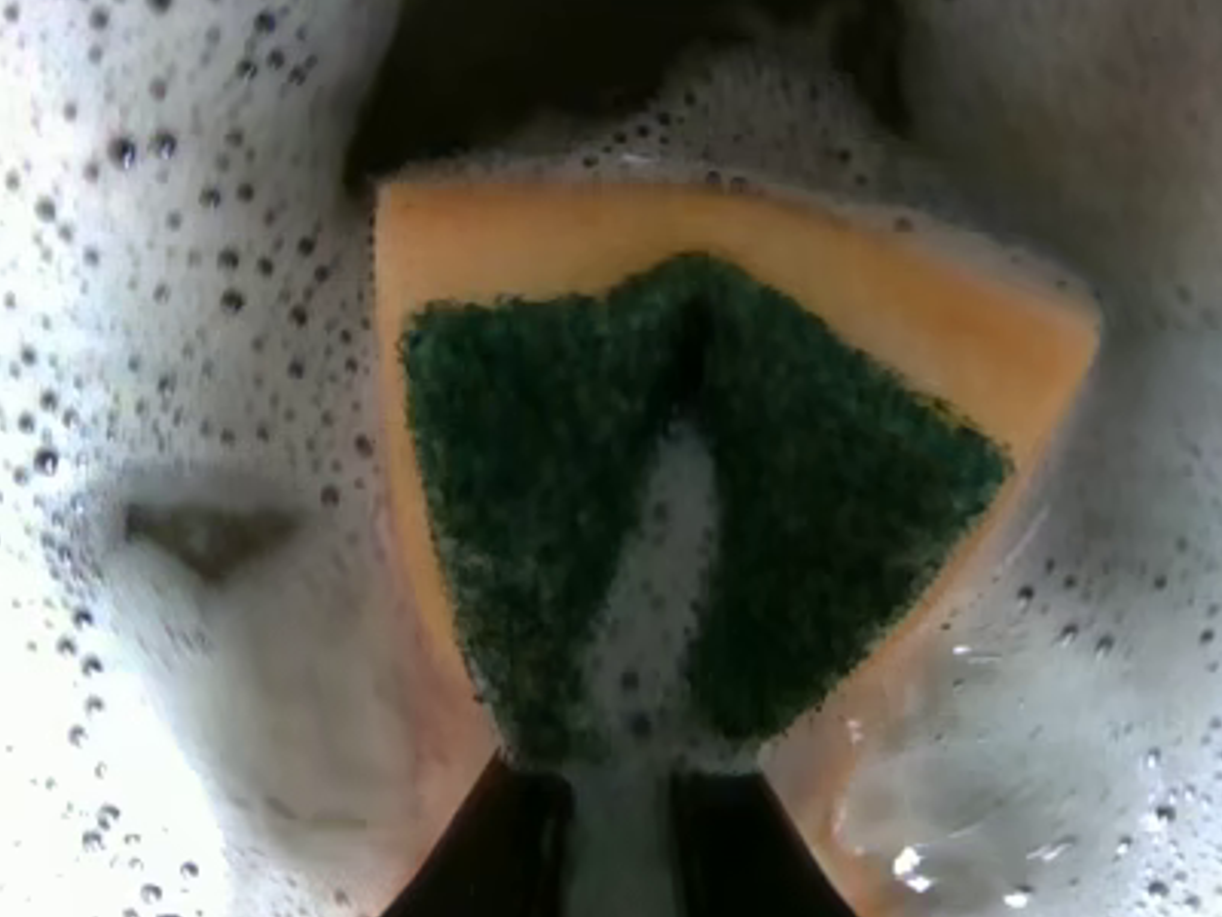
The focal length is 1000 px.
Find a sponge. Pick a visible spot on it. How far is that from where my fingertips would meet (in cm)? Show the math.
Where the fingertips would meet: at (610, 743), depth ~ 9.5 cm
Sponge: at (606, 313), depth ~ 7.9 cm
Ahead = object depth - fingertip depth = 7.9 - 9.5 = -1.6 cm
Right of the fingertips ~ 0.0 cm
Down from the fingertips ~ -4.0 cm
Total distance = sqrt(ahead**2 + right**2 + down**2) = sqrt((-1.6)**2 + 0.0**2 + (-4.0)**2) = 4.3 cm
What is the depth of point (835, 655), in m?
0.081
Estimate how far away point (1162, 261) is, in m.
0.084
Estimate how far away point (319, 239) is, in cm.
8.6
